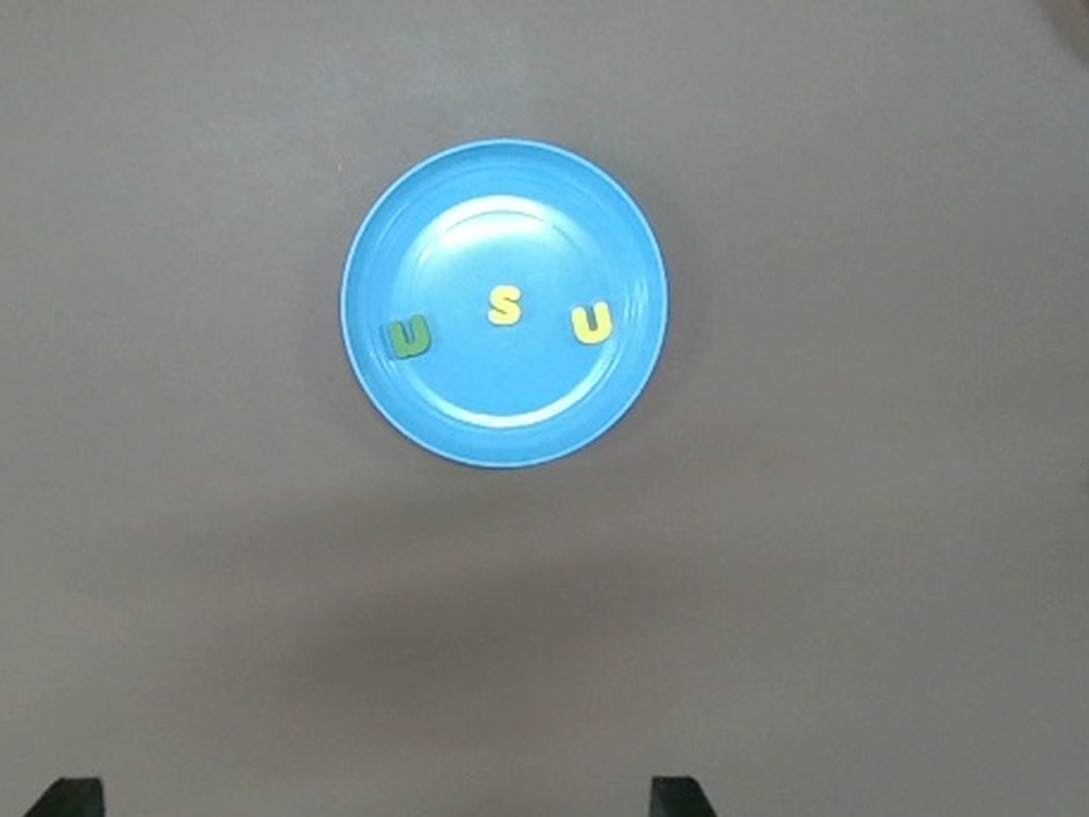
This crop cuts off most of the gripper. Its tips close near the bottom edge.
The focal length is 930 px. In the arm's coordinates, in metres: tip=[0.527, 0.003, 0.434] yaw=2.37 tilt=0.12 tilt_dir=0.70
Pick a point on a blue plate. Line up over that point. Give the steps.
Blue plate: at (503, 284)
Spot straight below the gripper: (430, 405)
Error right in the picture ≈ 0.048 m
Error up in the picture ≈ 0.074 m
Picture right, in the arm's axes = (cos(yaw), sin(yaw)) = (cos(2.37), sin(2.37)) = (-0.717, 0.697)
Picture up, in the arm's axes = (-sin(yaw), cos(yaw)) = (-0.697, -0.717)
Move = error right × picture right + error up × picture up = 0.048 × (-0.717, 0.697) + 0.074 × (-0.697, -0.717) = (-0.086, -0.020) m
Goal = tip + move = (0.527, 0.003) + (-0.086, -0.020) = (0.441, -0.017) m
Distance to move = √((-0.086)² + (-0.020)²) = 0.088 m
Lined up before the move (within 0.02 m)? 0.088 ≥ 0.02, so no
